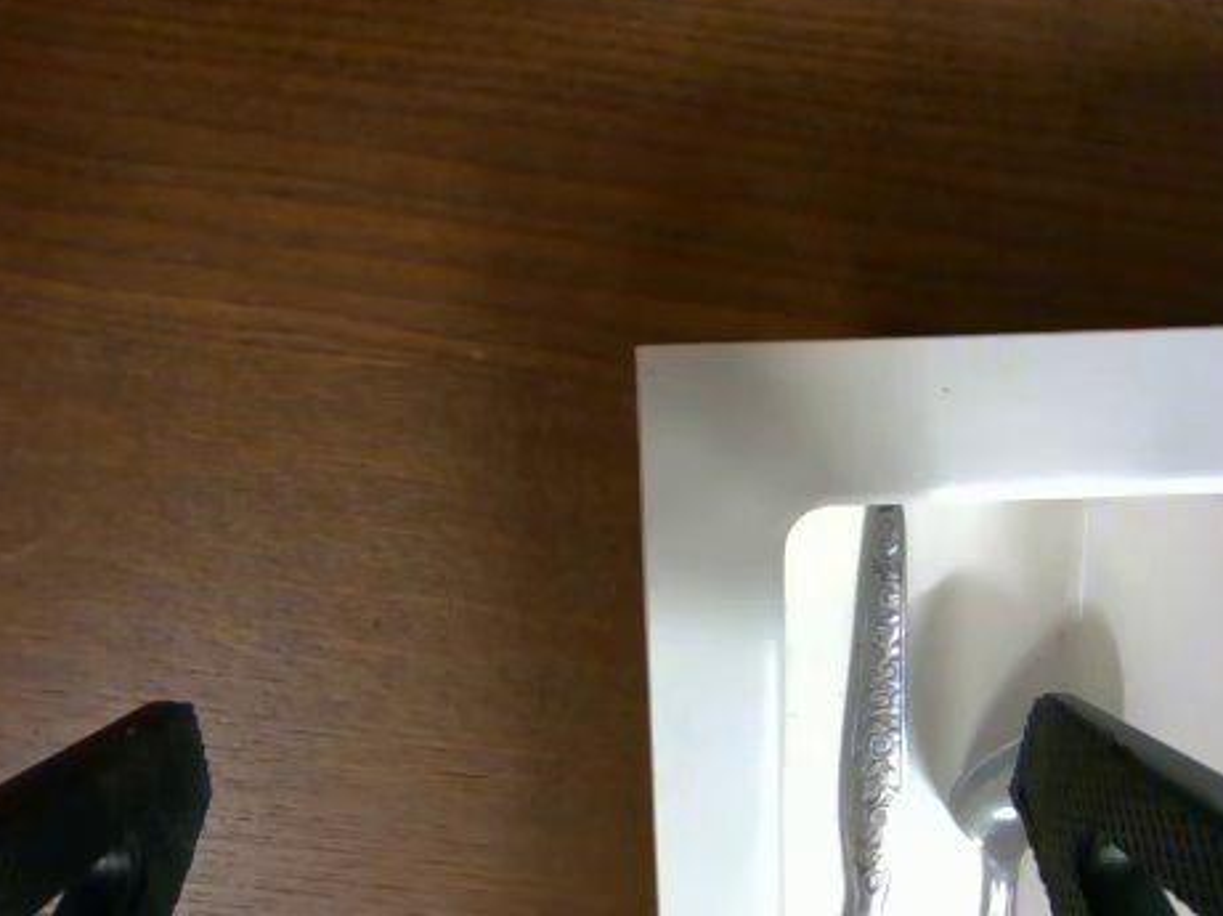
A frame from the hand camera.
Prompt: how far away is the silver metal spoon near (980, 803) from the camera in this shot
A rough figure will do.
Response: approximately 7 inches

